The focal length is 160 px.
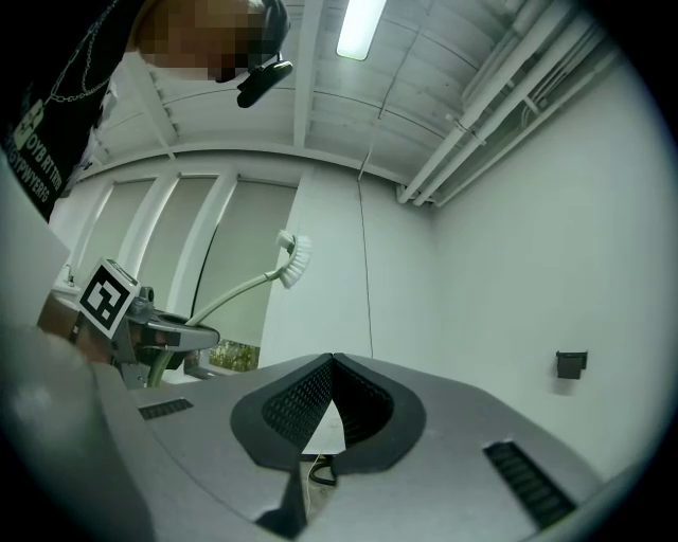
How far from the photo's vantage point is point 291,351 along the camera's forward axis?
3.320ft

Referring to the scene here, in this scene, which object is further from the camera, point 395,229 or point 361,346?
point 395,229

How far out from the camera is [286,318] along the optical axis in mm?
1063

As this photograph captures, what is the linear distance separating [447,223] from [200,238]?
225.9cm

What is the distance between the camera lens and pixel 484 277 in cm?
100.4

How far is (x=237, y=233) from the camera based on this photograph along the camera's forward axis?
124.2 cm

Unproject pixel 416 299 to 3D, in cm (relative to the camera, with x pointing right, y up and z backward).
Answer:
(69.5, -23.6, -133.0)

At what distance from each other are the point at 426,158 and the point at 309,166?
3.884 ft

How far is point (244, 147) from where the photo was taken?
116.7 cm

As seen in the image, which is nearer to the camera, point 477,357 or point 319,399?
point 319,399

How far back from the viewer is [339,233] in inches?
52.06

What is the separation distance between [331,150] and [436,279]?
1601mm

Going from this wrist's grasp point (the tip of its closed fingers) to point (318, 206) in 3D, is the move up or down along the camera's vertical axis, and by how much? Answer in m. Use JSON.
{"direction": "up", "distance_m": 0.627}

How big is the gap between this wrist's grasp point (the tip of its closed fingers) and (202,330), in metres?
0.208

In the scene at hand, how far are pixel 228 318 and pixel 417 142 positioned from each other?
225.1 cm

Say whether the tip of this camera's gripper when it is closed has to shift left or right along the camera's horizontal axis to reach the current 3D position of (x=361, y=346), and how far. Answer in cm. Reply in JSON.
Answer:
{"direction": "right", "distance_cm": 18.2}

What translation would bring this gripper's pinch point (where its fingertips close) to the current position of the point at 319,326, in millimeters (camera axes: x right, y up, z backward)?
(-126, -331, -994)

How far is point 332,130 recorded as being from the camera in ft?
3.896

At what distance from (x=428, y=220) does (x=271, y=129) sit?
6.093 feet

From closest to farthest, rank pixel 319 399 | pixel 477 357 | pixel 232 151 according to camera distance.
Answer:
pixel 319 399, pixel 477 357, pixel 232 151

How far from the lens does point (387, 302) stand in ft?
4.131

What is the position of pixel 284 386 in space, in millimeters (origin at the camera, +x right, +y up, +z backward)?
(-25, -54, -65)

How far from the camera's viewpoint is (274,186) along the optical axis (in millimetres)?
1436

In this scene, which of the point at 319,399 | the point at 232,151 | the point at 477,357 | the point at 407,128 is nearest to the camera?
the point at 319,399

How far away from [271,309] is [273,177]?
1296 mm

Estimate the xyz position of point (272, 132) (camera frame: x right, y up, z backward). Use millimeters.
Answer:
(-620, 1325, -1178)

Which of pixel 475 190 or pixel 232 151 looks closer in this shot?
pixel 475 190
